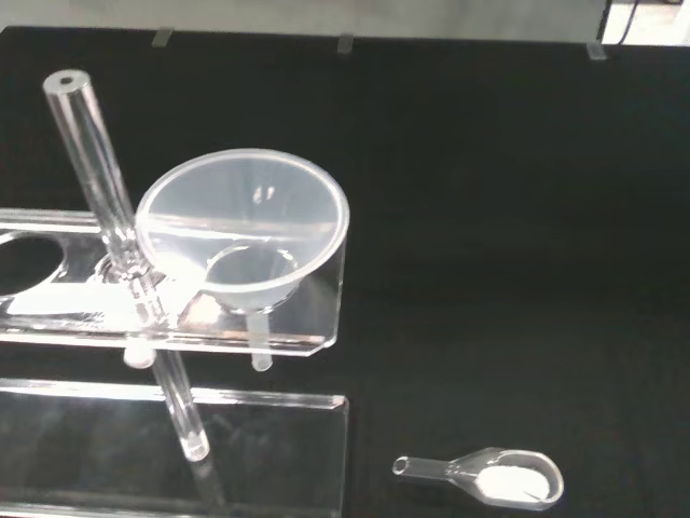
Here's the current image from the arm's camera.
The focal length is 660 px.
**Question:** Tell me: the point at x=22, y=201 or the funnel seen at x=245, y=226, which is nearer the camera? Reply in plain English.
**Answer:** Of the point at x=22, y=201 and the funnel seen at x=245, y=226, the lower depth value goes to the funnel seen at x=245, y=226.

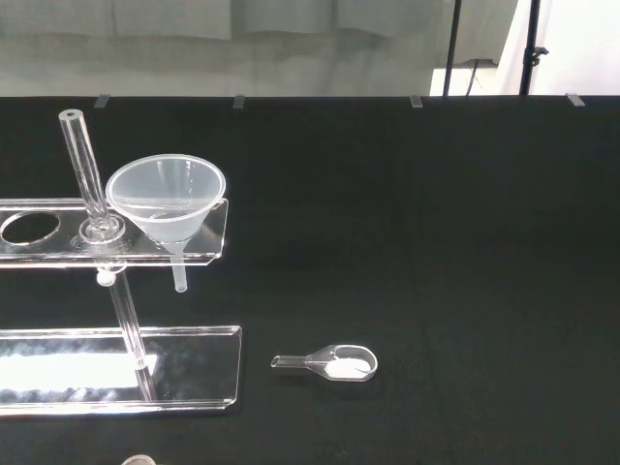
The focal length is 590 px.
**Question:** Tell me: the funnel seen at x=166, y=199 or the point at x=173, y=115, which is nearer the camera? Reply in plain English.
**Answer:** Of the funnel seen at x=166, y=199 and the point at x=173, y=115, the lower depth value goes to the funnel seen at x=166, y=199.

